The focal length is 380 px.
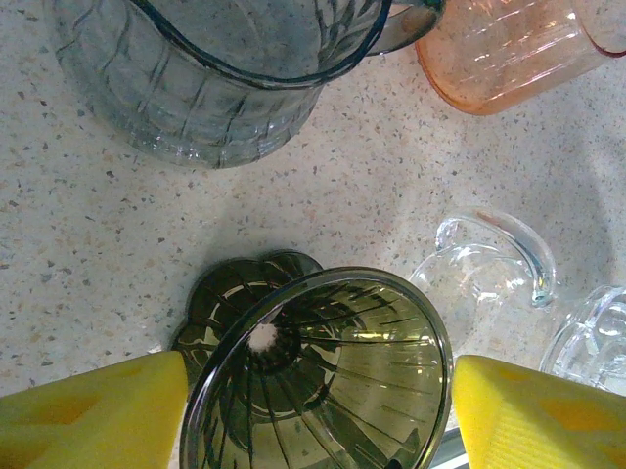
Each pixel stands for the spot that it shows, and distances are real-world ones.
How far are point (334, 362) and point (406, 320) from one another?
54 mm

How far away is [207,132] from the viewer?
0.444 feet

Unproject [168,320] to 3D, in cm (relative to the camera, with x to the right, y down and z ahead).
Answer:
(-6.9, 4.2, 18.1)

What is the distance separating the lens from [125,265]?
0.558ft

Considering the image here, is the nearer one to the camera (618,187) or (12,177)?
(12,177)

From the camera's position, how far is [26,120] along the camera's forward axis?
0.15m

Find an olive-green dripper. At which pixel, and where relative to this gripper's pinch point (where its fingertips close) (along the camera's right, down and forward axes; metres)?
(322, 371), offset (0.003, 0.035, 0.097)

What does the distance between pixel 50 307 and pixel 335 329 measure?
12.4 centimetres

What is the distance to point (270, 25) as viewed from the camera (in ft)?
0.61

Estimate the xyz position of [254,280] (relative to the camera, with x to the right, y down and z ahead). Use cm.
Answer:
(-2.8, 2.3, 18.3)

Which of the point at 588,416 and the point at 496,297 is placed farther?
the point at 496,297

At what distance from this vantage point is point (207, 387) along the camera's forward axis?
0.356ft

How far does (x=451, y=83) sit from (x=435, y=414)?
196 millimetres

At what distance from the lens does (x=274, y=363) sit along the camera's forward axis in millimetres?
199

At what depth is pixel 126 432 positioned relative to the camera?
0.07 meters

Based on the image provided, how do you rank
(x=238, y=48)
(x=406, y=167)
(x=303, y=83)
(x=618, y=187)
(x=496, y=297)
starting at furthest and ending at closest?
(x=618, y=187) → (x=496, y=297) → (x=406, y=167) → (x=238, y=48) → (x=303, y=83)

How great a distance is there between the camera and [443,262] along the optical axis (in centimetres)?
25.8

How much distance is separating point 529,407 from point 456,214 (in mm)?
207
